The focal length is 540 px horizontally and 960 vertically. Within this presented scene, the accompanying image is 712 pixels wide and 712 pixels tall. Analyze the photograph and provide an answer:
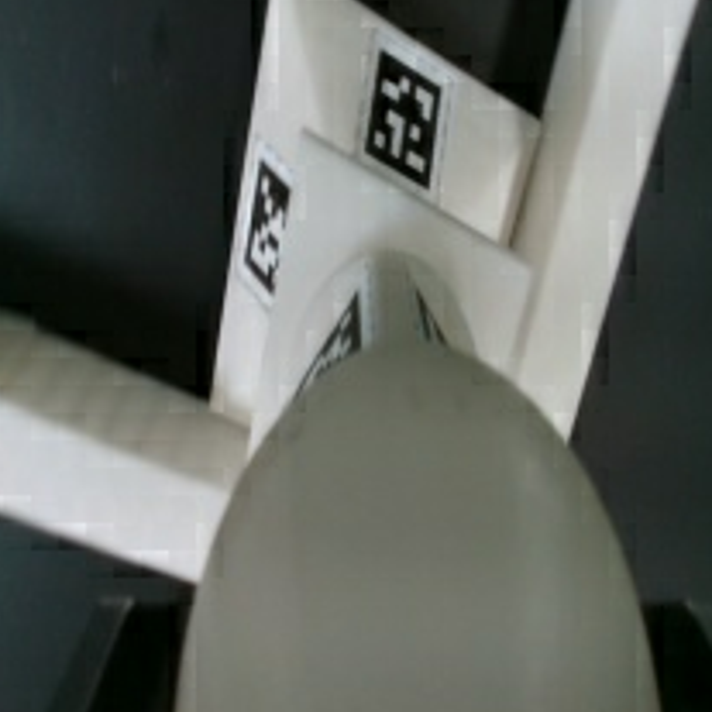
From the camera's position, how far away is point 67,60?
0.166 metres

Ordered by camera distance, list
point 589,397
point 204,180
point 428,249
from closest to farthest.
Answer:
point 428,249
point 204,180
point 589,397

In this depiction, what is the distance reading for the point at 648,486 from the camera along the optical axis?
208mm

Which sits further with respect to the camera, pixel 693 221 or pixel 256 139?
pixel 693 221

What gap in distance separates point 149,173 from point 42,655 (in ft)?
0.380

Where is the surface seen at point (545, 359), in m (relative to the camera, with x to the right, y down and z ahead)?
(0.056, 0.001, 0.161)

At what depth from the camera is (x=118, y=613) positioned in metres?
0.093

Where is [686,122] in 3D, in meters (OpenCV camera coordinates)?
(0.109, -0.043, 0.178)

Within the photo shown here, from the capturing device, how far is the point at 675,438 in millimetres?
204

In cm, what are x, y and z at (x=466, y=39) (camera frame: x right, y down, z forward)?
(3.4, -5.6, 16.9)

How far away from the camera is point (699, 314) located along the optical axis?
0.193 m

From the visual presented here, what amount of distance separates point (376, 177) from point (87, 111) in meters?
0.105

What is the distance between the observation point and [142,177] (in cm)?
17.4

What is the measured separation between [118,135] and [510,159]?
0.121 meters

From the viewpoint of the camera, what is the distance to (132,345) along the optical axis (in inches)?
7.29

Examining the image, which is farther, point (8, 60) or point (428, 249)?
point (8, 60)

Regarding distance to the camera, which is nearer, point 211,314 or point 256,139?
point 256,139

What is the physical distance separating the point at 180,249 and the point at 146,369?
0.027 meters

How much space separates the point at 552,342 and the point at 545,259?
0.015 m

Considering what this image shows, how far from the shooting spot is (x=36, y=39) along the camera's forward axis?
0.540 feet

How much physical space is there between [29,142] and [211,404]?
71 millimetres

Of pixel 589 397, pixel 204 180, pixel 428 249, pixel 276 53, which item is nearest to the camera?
pixel 428 249

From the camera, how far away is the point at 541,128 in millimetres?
169
